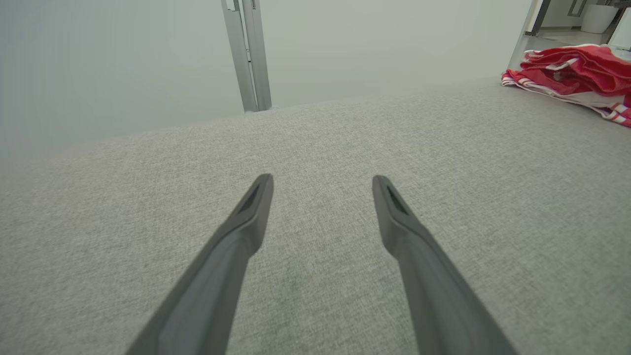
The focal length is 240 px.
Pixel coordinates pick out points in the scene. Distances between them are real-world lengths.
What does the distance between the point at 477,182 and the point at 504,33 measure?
97.9 centimetres

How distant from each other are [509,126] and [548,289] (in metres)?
0.197

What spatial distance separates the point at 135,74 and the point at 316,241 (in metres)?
0.582

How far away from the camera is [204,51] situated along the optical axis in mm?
529

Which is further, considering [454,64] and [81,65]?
[454,64]

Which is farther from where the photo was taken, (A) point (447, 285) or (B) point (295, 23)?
(B) point (295, 23)

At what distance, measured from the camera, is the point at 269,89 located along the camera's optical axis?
630mm

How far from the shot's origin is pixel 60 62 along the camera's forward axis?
440mm

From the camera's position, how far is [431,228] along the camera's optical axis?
0.149 meters

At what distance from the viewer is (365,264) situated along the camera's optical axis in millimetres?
132

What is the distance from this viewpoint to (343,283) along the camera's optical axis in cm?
12.4

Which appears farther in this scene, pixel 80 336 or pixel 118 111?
pixel 118 111

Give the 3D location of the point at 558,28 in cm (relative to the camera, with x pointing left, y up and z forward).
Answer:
(-349.5, 201.4, 322.7)

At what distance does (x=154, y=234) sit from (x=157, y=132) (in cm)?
18.7

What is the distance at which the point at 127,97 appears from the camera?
51.9cm

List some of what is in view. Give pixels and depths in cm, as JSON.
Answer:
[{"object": "metal post", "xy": [242, 54], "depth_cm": 56.1}, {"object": "garment", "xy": [577, 69], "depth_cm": 29.5}]

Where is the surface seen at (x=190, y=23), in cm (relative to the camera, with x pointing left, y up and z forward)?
(26.1, 30.5, 49.2)

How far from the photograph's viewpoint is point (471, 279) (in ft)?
0.408
